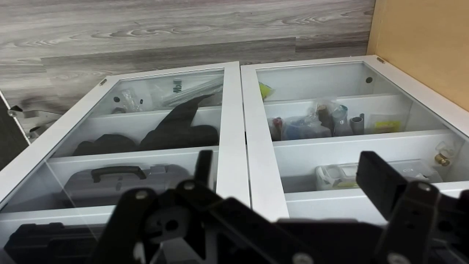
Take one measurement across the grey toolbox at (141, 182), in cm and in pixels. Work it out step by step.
Real size ≈ 33.3 cm
Edges: (63, 190), (187, 178)
Apparent size = √((187 - 63)² + (190 - 178)²) = 125 px
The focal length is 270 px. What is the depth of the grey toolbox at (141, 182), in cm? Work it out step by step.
Distance = focal length · real size / apparent size = 270 · 33.3 / 125 = 71.9 cm
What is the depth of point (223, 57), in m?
1.333
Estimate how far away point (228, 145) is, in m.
0.666
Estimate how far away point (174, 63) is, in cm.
134.6
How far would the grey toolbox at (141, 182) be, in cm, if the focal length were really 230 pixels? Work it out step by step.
Distance = focal length · real size / apparent size = 230 · 33.3 / 125 = 61.3 cm
